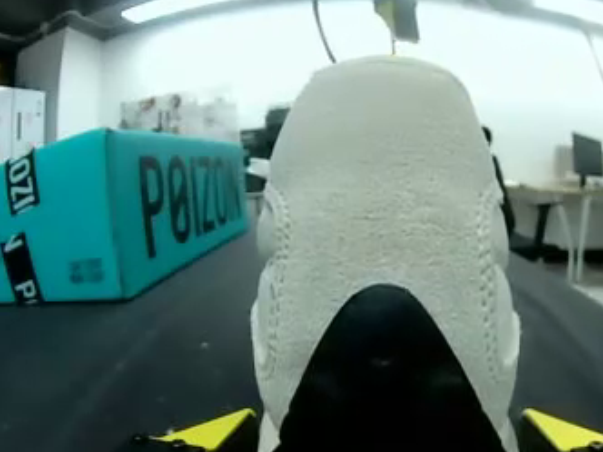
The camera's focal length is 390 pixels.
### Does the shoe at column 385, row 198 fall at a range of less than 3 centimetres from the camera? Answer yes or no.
No.

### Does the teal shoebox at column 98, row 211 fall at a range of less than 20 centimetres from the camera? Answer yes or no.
No.

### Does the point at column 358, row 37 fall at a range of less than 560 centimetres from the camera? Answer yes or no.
Yes.

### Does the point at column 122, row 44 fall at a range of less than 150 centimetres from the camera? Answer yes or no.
No.

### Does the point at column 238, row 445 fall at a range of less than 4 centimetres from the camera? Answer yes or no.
No.

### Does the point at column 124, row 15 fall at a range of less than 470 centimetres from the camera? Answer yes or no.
Yes.

